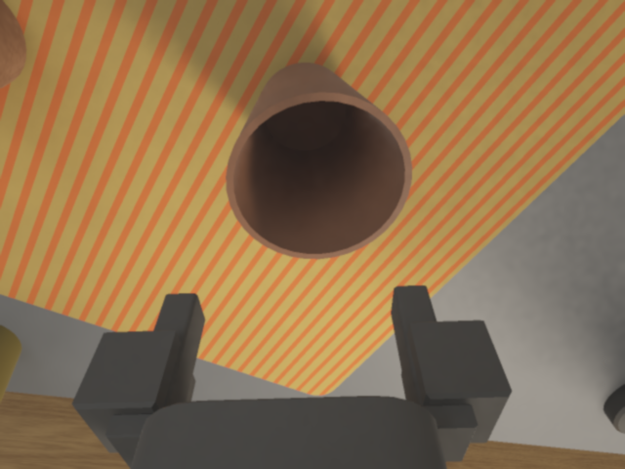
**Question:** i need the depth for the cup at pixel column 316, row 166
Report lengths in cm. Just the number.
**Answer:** 24.6

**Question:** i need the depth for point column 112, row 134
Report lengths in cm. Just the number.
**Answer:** 24.7

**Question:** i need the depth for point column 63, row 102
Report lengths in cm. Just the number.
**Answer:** 23.5

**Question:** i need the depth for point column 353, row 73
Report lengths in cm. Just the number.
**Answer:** 23.9

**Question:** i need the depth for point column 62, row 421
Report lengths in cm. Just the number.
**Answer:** 55.4

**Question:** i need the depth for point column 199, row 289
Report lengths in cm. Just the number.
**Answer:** 32.1

